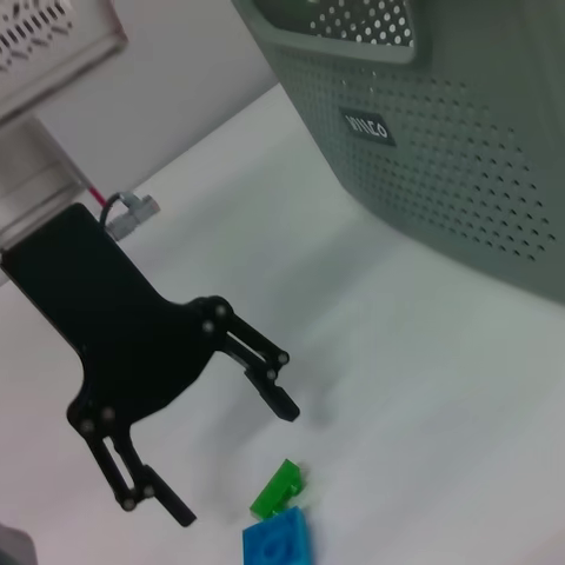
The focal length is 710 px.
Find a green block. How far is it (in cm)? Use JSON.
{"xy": [277, 487], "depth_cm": 37.2}
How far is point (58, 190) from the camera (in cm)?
31.1
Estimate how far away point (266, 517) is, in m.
0.365
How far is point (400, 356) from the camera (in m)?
0.422
